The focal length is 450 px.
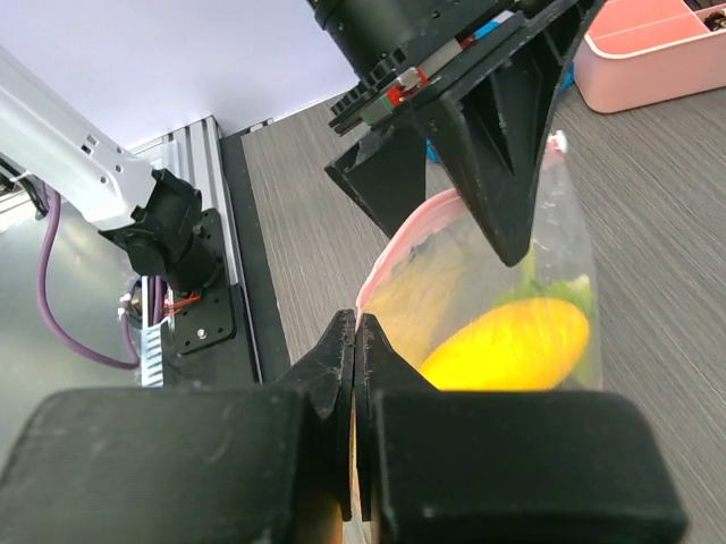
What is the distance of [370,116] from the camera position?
0.632 ft

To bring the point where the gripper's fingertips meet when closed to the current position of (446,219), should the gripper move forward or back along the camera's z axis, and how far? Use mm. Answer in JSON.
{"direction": "forward", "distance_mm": 44}

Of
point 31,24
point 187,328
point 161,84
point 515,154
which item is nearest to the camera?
point 515,154

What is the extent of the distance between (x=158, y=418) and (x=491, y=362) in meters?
0.23

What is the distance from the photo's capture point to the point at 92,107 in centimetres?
65.1

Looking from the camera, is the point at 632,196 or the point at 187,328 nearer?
the point at 632,196

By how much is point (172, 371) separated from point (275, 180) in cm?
27.6

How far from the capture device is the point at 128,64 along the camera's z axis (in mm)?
618

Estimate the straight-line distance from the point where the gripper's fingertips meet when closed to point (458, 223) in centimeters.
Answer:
8.0

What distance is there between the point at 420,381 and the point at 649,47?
1.819 ft

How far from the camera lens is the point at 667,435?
34.1 centimetres

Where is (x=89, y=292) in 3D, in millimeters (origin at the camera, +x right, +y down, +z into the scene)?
(-364, 28, 581)

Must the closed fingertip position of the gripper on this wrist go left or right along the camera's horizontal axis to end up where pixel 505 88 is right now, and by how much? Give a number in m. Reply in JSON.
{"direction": "right", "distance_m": 0.059}

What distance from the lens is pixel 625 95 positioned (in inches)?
19.37

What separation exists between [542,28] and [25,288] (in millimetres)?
710

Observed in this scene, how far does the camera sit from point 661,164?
0.47m

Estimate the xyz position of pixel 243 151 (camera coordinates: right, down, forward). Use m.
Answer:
(-0.181, -0.179, 0.659)

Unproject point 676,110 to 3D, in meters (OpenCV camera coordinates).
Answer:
(0.353, -0.182, 0.497)

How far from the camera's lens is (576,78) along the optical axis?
0.54 meters

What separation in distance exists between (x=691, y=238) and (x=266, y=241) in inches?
17.80

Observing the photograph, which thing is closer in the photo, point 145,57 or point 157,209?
point 157,209

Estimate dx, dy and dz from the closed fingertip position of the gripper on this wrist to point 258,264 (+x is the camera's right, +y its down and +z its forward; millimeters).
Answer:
(-127, -26, 390)

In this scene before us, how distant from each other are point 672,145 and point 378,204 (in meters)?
0.40

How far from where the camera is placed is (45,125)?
33.0 cm

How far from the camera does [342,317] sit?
0.14 metres

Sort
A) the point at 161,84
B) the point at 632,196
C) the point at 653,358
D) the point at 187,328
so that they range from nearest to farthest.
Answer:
the point at 653,358
the point at 632,196
the point at 187,328
the point at 161,84
